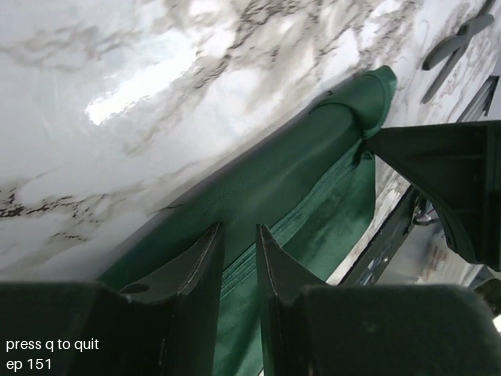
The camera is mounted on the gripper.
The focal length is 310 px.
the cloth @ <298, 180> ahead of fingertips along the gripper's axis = 4.6 cm
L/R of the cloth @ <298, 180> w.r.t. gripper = right
